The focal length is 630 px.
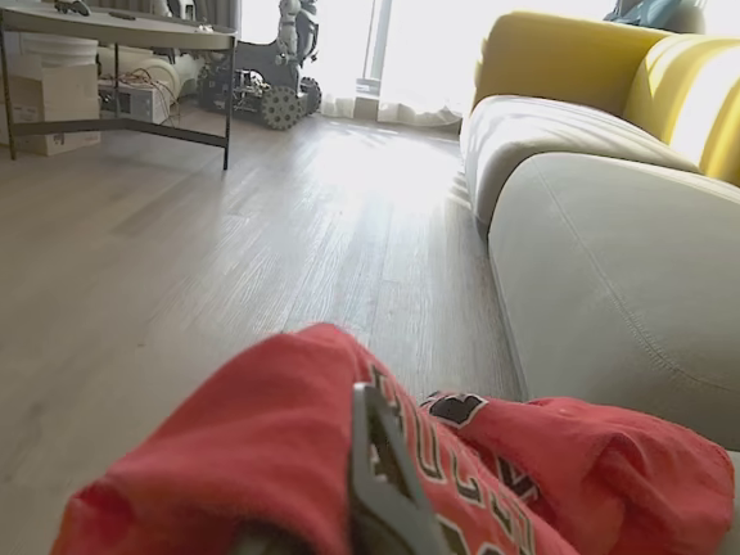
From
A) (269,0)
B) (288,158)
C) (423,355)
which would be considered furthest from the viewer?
(269,0)

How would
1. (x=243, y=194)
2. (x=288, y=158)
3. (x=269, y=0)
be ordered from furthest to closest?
(x=269, y=0) → (x=288, y=158) → (x=243, y=194)

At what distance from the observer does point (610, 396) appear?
0.709 m

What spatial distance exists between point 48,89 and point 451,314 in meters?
1.641

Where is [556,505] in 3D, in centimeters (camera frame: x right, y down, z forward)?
(8.7, 10.7, 30.1)

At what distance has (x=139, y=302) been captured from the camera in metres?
1.345

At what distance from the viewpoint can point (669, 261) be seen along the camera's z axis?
0.879 metres

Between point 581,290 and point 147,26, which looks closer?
point 581,290

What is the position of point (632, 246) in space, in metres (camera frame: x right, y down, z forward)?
(0.374, -0.043, 0.944)

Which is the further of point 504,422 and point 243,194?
point 243,194

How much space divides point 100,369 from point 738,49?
1.905 metres

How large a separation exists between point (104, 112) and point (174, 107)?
68.8cm

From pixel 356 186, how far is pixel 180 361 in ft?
4.612

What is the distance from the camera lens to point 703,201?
120.6cm

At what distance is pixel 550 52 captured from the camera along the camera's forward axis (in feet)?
8.960

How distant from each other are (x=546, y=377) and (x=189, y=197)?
1.477 meters

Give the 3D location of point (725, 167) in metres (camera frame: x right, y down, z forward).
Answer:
(0.919, -0.283, 1.729)

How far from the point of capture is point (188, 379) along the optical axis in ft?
3.631

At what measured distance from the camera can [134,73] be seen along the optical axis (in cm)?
287.9

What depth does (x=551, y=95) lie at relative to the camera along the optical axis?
109.14 inches

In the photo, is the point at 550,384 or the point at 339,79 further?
the point at 339,79

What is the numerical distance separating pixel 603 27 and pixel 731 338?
2308 millimetres

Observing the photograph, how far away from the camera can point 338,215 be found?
2.094 meters
